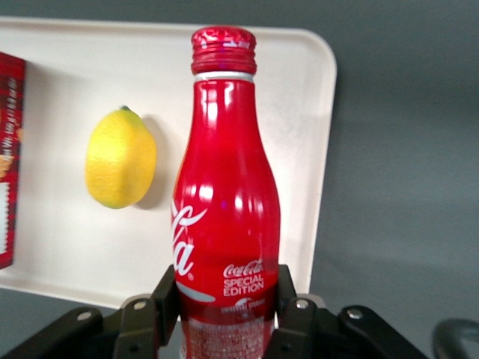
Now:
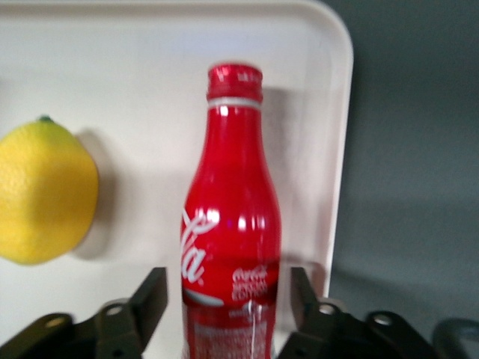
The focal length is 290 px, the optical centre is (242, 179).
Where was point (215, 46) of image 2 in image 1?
hidden
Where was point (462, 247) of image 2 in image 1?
[405, 198]
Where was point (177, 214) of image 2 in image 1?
hidden
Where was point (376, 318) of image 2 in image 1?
on the gripper
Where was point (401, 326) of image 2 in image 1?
on the gripper
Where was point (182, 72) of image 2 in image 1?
hidden
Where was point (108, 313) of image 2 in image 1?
on the gripper
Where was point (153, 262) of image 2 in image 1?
hidden
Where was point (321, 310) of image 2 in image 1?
on the gripper
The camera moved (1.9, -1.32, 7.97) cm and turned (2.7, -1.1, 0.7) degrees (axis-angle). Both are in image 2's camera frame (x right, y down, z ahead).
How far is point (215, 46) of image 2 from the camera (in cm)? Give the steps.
Match in image 1: hidden, so can't triangulate
Depth: about 18.2 cm
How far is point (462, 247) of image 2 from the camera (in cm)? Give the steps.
Match in image 1: (405, 198)
Lens distortion: small
Without the rotation = (405, 198) rotated by (-2.7, 1.1, -0.7) degrees = (413, 210)
Disparity in x = 413 - 462 = -49 px
Pixels from centre = 413 - 242 = 171 px
Depth = (focal length * move right - pixels from centre * move ahead) / disparity = (290 * 1.9 - 171 * 7.97) / (-49) = (551 - 1362.87) / (-49) = -811.87 / (-49) = 16.6 cm
